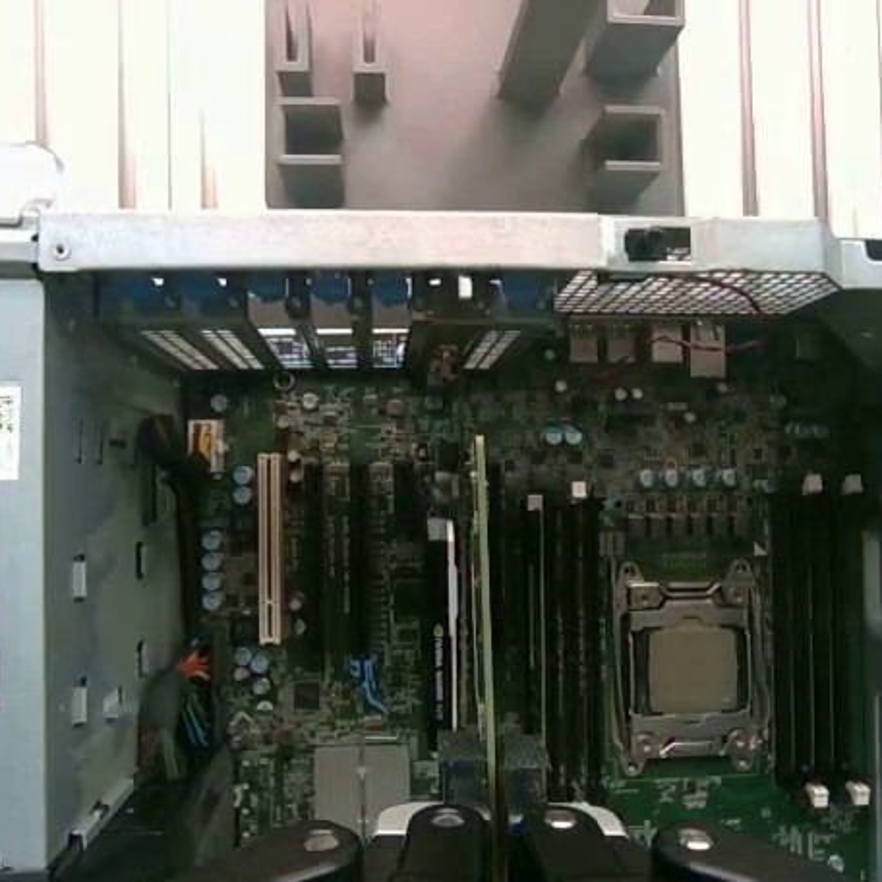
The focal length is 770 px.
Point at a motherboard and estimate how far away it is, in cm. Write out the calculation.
Pixel: (573, 556)
Edges: (206, 618), (849, 598)
Apparent size = √((849 - 206)² + (618 - 598)²) = 643 px
Physical size ≈ 31.2 cm
Depth = focal length · physical size / apparent size = 770 · 31.2 / 643 = 37.4 cm
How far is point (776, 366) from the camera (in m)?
0.379
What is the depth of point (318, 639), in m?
0.357
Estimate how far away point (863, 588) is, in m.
0.379
